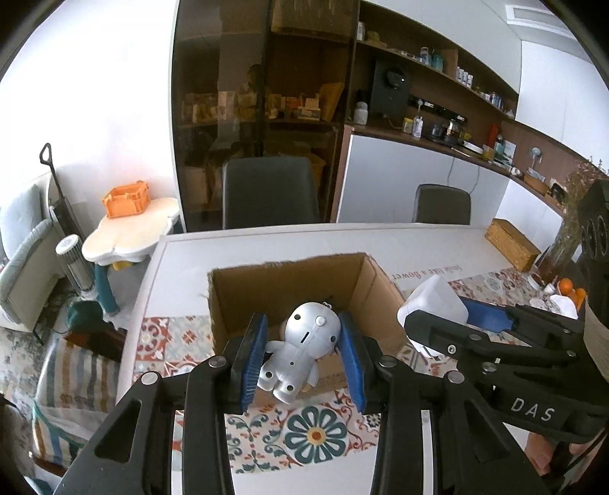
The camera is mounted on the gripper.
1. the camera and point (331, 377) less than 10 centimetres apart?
No
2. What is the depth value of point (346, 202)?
117.2 centimetres
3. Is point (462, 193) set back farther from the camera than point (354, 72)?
No
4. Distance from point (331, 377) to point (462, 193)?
96.4 centimetres
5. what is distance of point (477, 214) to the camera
140.8 centimetres
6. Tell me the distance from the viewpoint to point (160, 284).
45.1 centimetres
